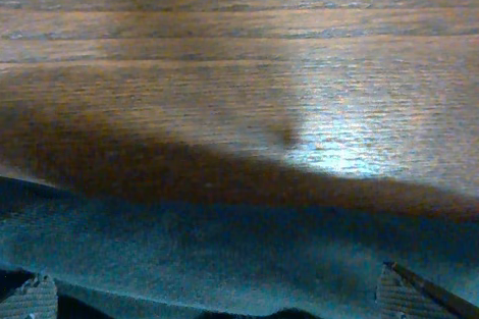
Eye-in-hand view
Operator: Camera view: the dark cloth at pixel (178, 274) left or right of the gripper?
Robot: left
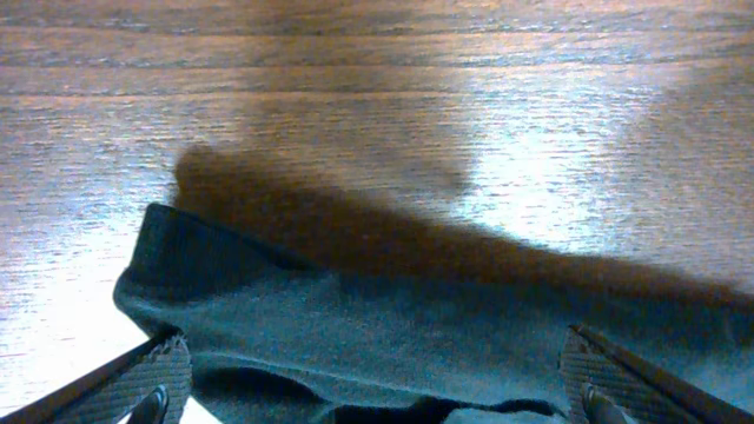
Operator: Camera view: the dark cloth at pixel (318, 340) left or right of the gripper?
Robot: left
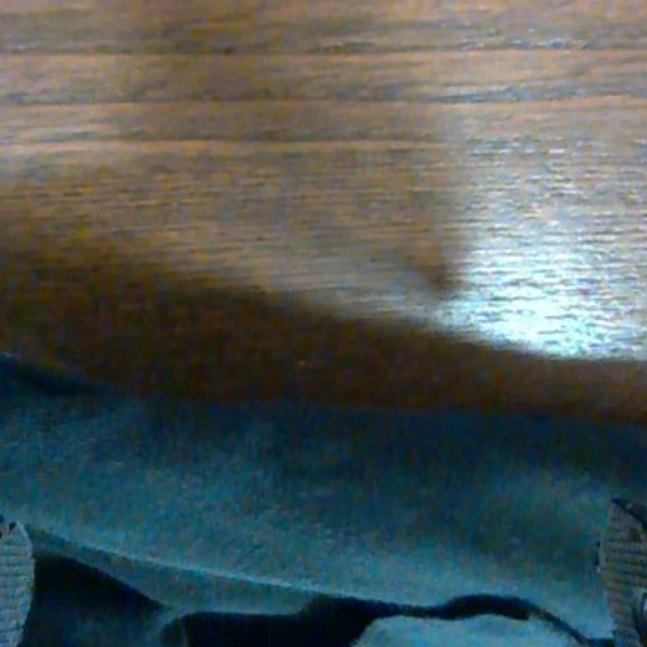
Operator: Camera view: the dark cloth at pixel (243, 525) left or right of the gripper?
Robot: left
